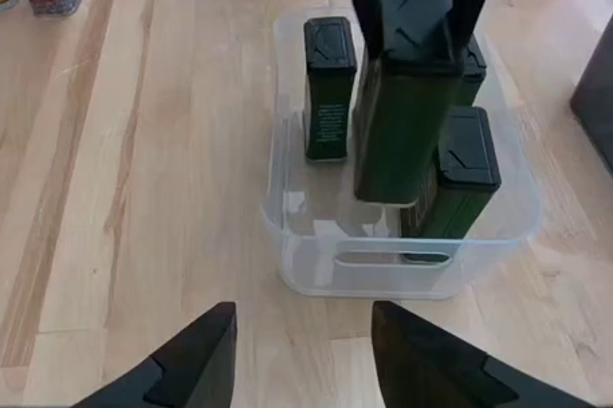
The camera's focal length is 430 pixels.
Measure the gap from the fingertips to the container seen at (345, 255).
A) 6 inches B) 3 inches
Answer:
A)
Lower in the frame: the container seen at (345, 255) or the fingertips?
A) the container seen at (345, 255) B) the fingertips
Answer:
B)
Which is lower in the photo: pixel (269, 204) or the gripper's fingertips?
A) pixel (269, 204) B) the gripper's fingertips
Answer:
B)
